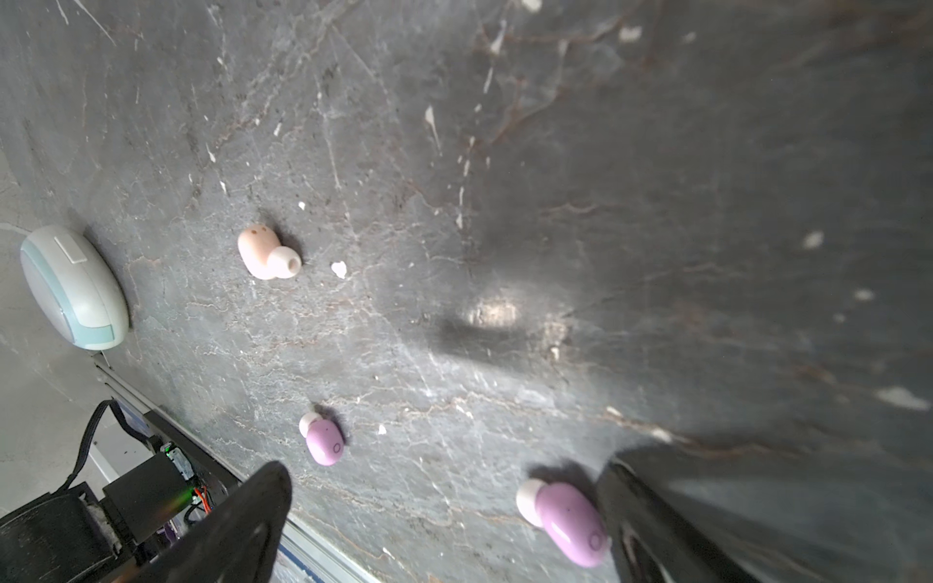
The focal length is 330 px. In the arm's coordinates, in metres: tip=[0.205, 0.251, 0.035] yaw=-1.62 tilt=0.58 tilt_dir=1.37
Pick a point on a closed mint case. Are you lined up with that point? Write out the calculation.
Closed mint case: pixel (76, 288)
Going straight down, the gripper lands at: (483, 420)
Error right in the picture ≈ -0.358 m
Error up in the picture ≈ -0.016 m, ignoring height (the point only appears above the landing spot because of the viewpoint)
Picture right, in the arm's axes = (cos(yaw), sin(yaw)) = (cos(-1.62), sin(-1.62)) = (-0.049, -0.999)
Picture up, in the arm's axes = (-sin(yaw), cos(yaw)) = (0.999, -0.049)
Move = error right · picture right + error up · picture up = -0.358 · (-0.049, -0.999) + (-0.016) · (0.999, -0.049) = (0.002, 0.358) m
Goal = tip + move = (0.205, 0.251) + (0.002, 0.358) = (0.207, 0.609) m
Distance to move = √(0.002² + 0.358²) = 0.358 m
Lined up (within 0.02 m)? 0.358 ≥ 0.02, so no
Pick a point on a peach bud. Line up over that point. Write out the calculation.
Peach bud: pixel (267, 253)
Going straight down, the gripper lands at: (483, 420)
Error right in the picture ≈ -0.093 m
Error up in the picture ≈ 0.045 m
Picture right, in the arm's axes = (cos(yaw), sin(yaw)) = (cos(-1.62), sin(-1.62)) = (-0.049, -0.999)
Picture up, in the arm's axes = (-sin(yaw), cos(yaw)) = (0.999, -0.049)
Move = error right · picture right + error up · picture up = -0.093 · (-0.049, -0.999) + 0.045 · (0.999, -0.049) = (0.050, 0.091) m
Goal = tip + move = (0.205, 0.251) + (0.050, 0.091) = (0.255, 0.342) m
Distance to move = √(0.050² + 0.091²) = 0.104 m
Lined up before moving (within 0.02 m)? 0.104 ≥ 0.02, so no
